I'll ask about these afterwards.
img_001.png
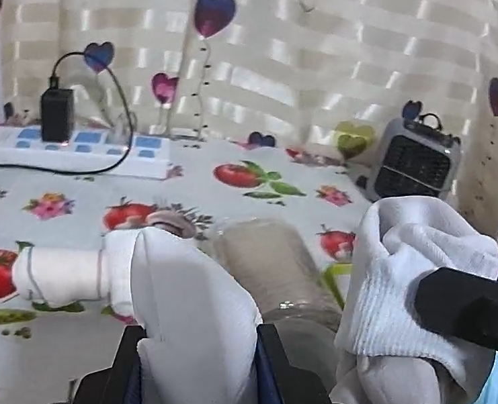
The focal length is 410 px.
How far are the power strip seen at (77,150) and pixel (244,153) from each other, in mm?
Somewhere around 261 mm.
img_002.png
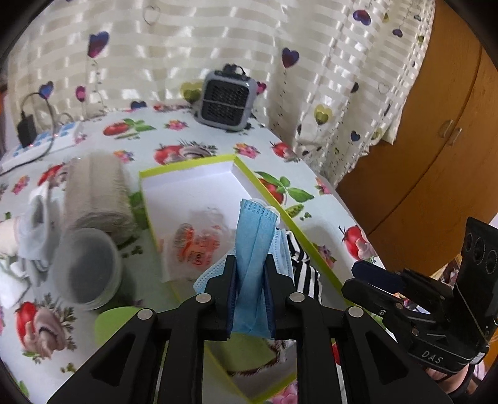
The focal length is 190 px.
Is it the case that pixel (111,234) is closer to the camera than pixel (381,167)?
Yep
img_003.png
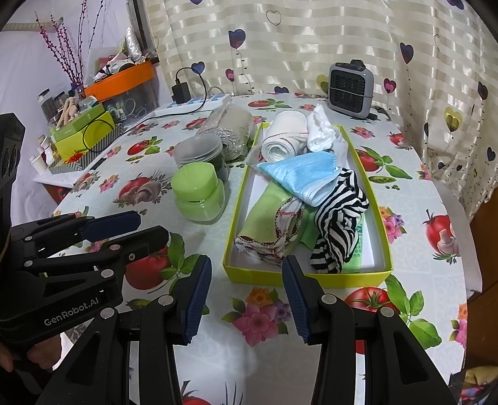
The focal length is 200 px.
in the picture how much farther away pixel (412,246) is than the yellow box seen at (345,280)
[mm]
26 mm.
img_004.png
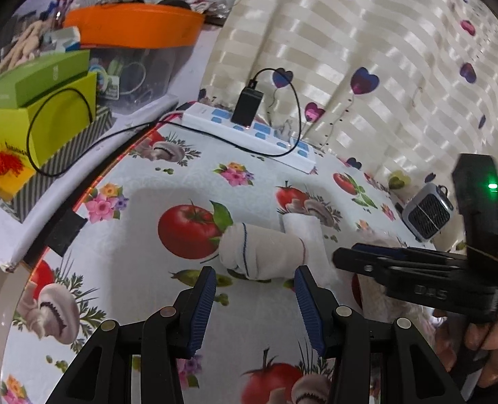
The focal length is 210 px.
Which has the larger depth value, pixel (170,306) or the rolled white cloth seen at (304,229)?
The rolled white cloth seen at (304,229), by depth.
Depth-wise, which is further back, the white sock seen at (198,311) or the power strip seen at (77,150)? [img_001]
The power strip.
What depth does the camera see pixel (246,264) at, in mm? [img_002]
Approximately 104 mm.
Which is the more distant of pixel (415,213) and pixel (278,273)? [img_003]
Pixel (415,213), by depth.
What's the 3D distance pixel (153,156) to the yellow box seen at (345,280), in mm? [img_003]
About 414 mm, straight-line.
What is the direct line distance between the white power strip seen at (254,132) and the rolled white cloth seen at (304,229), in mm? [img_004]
Estimated: 210 mm.
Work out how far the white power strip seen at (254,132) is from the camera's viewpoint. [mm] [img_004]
I'd say 367 mm.
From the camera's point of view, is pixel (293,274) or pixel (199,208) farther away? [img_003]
Pixel (199,208) lies farther out.
